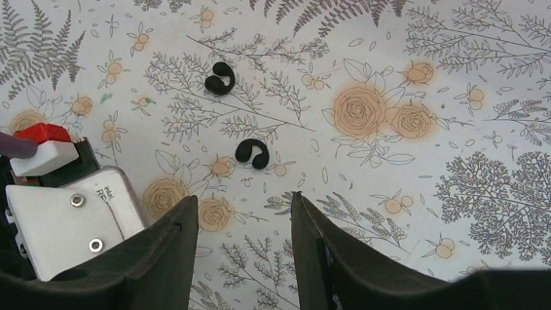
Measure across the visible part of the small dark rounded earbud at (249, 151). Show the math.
True size ≈ 2.7 cm
Opposite edges: (237, 146), (269, 159)
Size in pixels = √((269 - 237)² + (159 - 146)²) = 35 px
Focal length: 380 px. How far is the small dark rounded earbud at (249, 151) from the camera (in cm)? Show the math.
Depth = focal length · true size / size in pixels = 380 · 2.7 / 35 = 29.3 cm
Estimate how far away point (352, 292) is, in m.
0.064
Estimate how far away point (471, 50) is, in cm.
29.6
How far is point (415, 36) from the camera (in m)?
0.304
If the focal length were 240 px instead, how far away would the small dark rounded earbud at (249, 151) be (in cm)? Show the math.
Depth = focal length · true size / size in pixels = 240 · 2.7 / 35 = 18.5 cm
